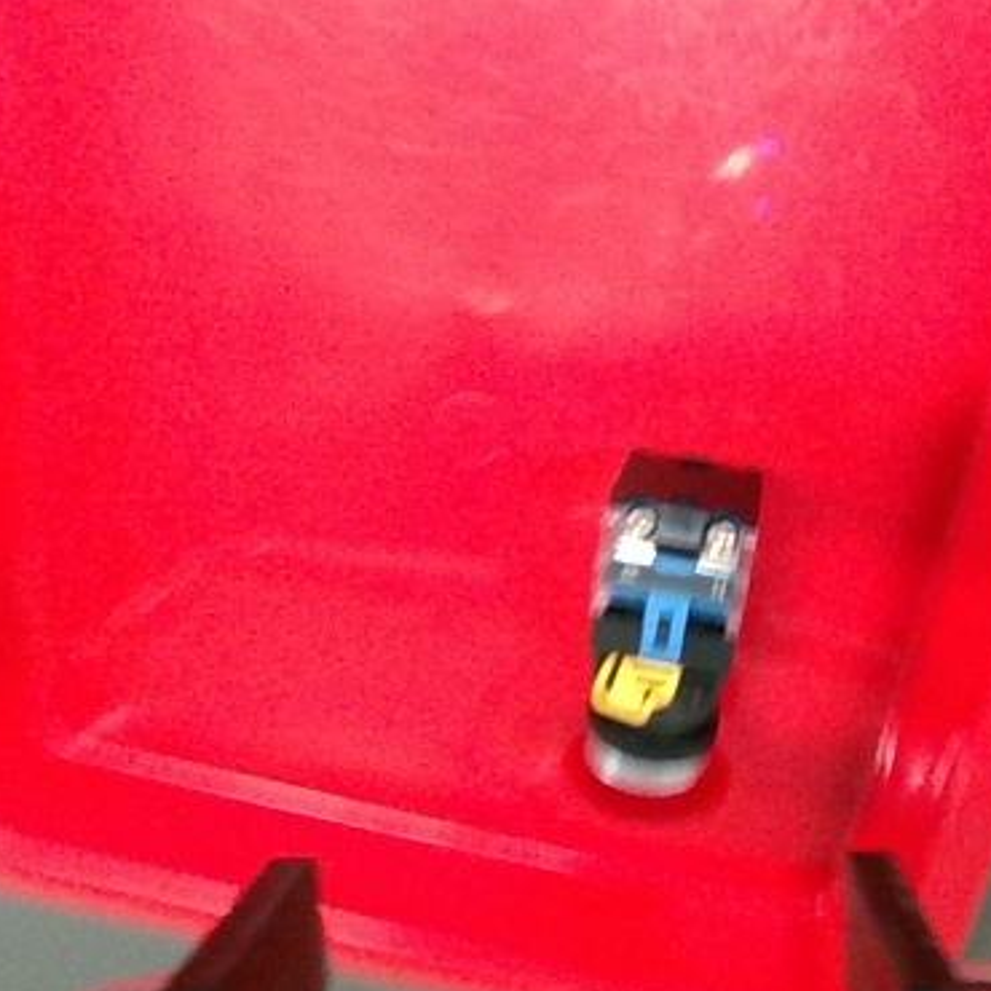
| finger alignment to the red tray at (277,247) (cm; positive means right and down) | (-7, -12) |
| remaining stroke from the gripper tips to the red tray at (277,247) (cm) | 6 |
